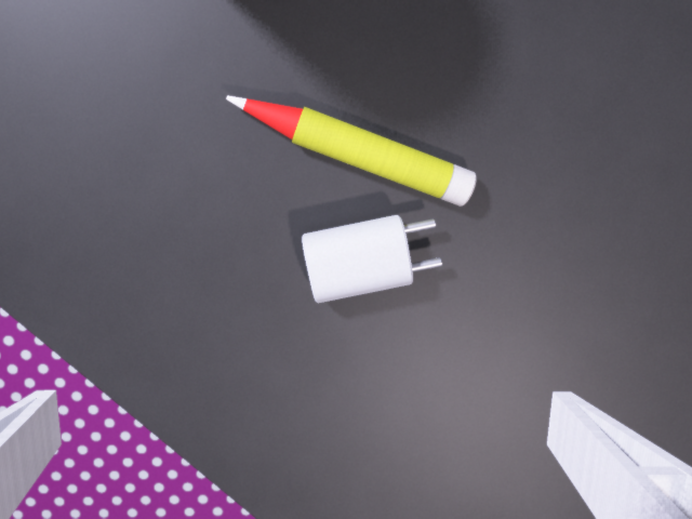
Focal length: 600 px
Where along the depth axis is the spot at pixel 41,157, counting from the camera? about 27.7 cm
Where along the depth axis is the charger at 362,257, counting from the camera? about 27.1 cm
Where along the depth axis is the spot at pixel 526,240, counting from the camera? about 29.9 cm
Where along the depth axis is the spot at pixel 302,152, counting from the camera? about 28.3 cm
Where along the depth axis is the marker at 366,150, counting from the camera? about 26.8 cm
